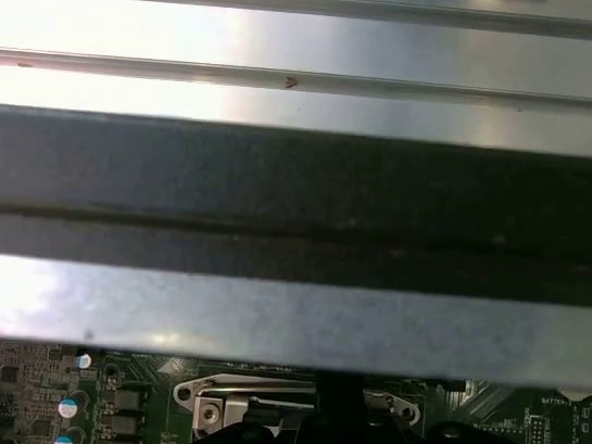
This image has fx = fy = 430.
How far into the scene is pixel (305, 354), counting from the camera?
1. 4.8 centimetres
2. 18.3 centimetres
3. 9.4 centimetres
3.

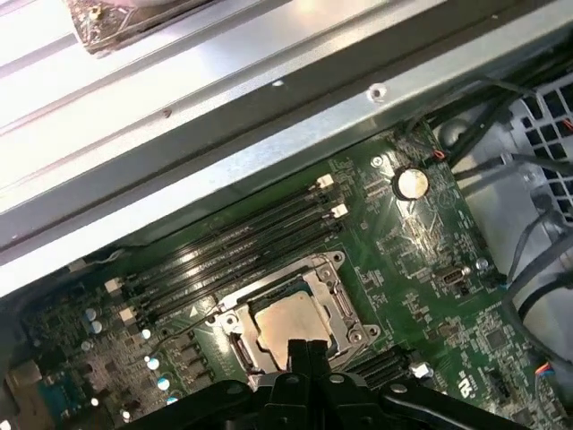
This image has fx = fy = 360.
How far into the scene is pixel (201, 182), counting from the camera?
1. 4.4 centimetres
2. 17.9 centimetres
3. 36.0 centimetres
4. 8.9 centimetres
4.

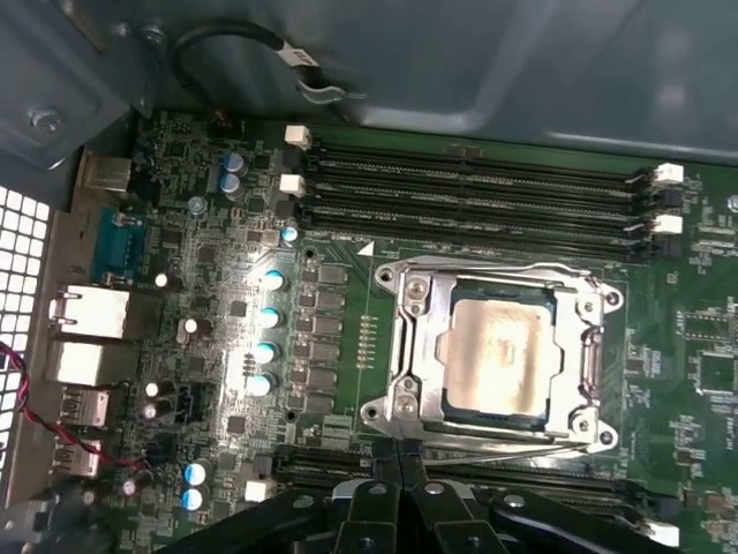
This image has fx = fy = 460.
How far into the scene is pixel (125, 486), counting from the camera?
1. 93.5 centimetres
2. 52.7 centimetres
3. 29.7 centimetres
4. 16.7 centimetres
4.

